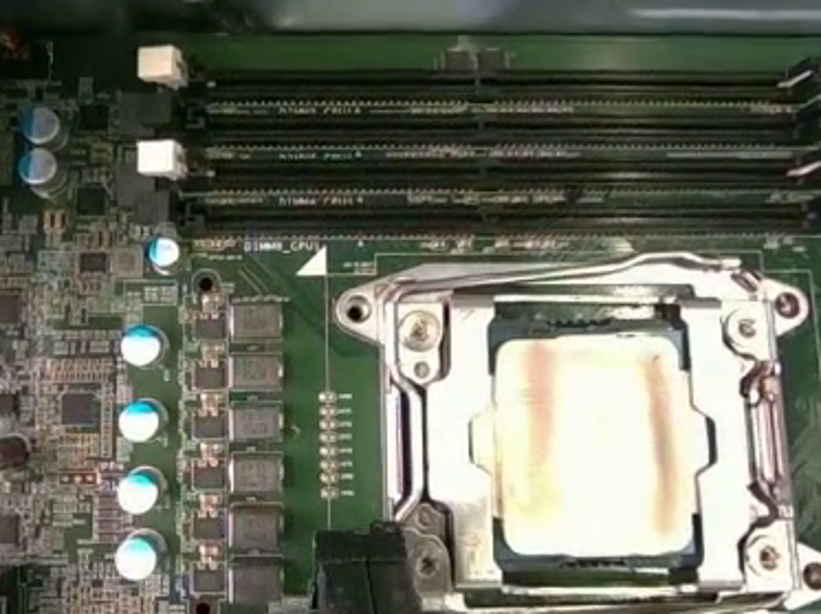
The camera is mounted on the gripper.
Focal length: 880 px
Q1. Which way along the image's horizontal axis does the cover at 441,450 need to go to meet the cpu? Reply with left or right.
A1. right

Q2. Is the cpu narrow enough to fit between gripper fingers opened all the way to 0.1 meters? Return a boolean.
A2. true

